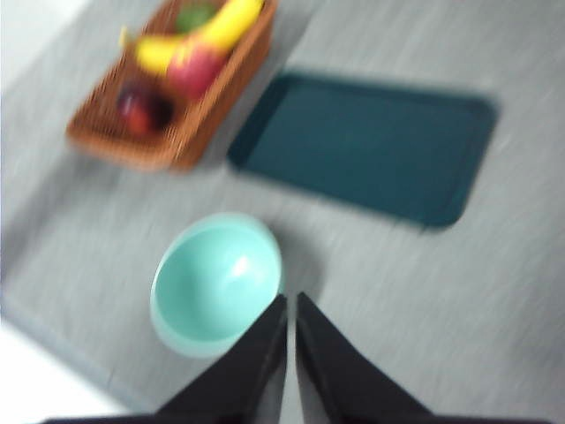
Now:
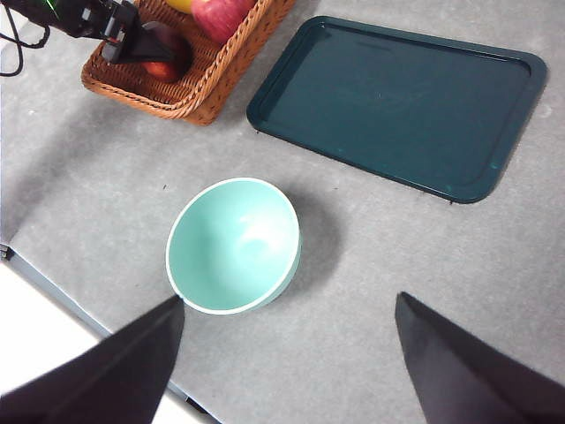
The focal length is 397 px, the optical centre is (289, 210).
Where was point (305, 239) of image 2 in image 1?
[287, 273]
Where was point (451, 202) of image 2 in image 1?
[423, 231]
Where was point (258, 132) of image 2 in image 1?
[239, 174]
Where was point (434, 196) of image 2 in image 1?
[407, 226]
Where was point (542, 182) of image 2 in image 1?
[503, 208]
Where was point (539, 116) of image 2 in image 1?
[494, 150]
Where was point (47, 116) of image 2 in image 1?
[32, 168]
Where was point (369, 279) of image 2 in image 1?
[351, 308]
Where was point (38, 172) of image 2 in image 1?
[23, 223]
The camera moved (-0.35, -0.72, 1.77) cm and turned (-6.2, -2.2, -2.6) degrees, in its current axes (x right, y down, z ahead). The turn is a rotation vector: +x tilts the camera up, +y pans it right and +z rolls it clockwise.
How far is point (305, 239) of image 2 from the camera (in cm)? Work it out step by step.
Same point in image 1: (287, 273)
Lens distortion: small
With the camera's turn undone = (287, 273) rotated by (6.2, 2.2, 2.6) degrees = (300, 230)
Disparity in y = 230 - 239 = -9 px, too small to triangulate
Depth by eye: about 37.2 cm
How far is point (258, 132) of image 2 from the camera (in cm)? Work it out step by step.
Same point in image 1: (239, 174)
Lens distortion: small
With the camera's turn undone = (239, 174) rotated by (6.2, 2.2, 2.6) degrees = (256, 128)
Disparity in y = 128 - 132 = -4 px, too small to triangulate
Depth by eye: about 44.1 cm
